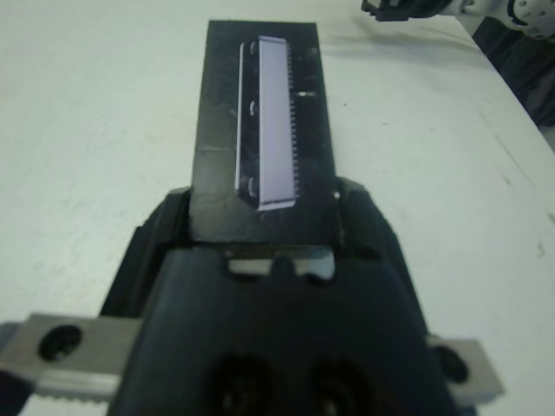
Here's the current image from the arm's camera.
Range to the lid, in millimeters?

approximately 105 millimeters

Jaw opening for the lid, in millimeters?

approximately 54 millimeters

